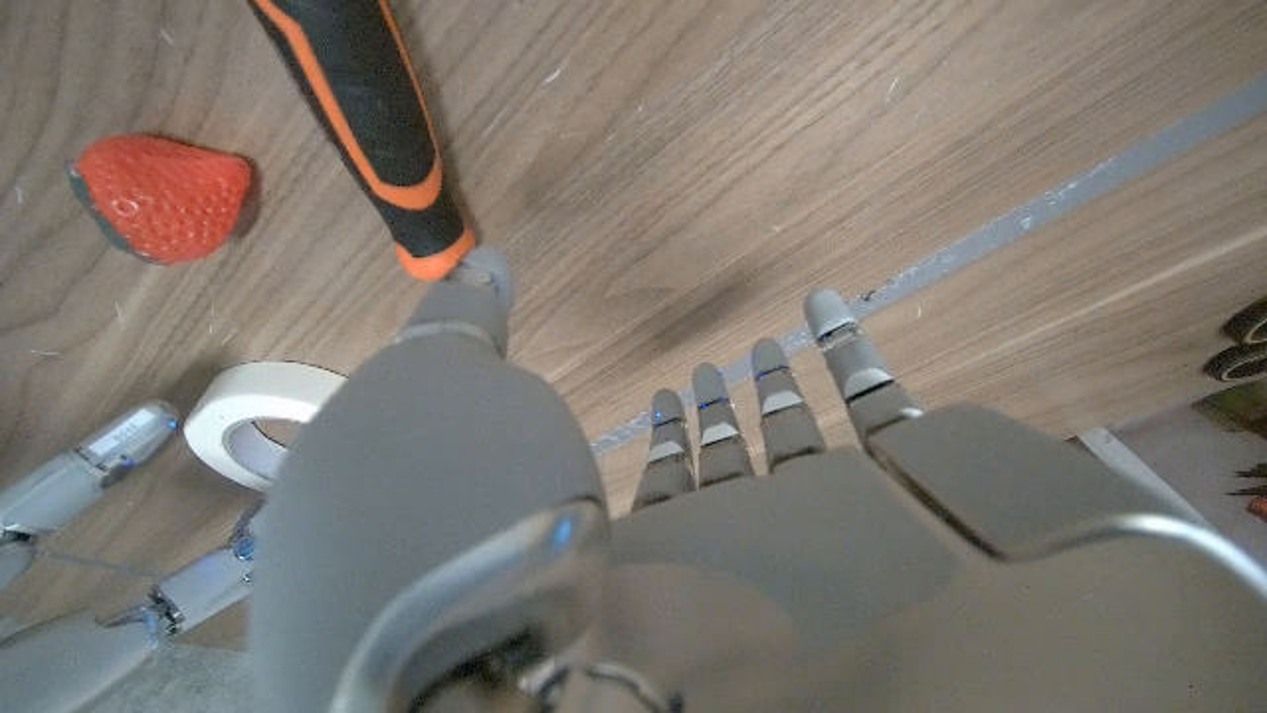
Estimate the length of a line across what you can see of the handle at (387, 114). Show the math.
Real span ~ 3.2 cm
Edge pixels: (337, 144), (421, 95)
Apparent span = sqrt((421 - 337)**2 + (144 - 95)**2) = 97 px
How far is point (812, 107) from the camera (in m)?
0.182
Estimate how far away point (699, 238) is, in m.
0.221
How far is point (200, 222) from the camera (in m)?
0.169
